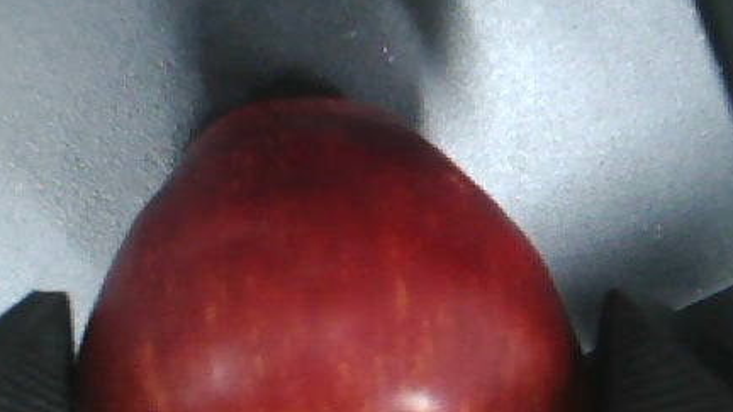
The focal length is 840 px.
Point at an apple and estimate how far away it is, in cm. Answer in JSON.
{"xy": [331, 368], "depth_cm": 8.8}
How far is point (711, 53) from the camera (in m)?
0.159
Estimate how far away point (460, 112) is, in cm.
15.8
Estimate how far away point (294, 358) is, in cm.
8.8
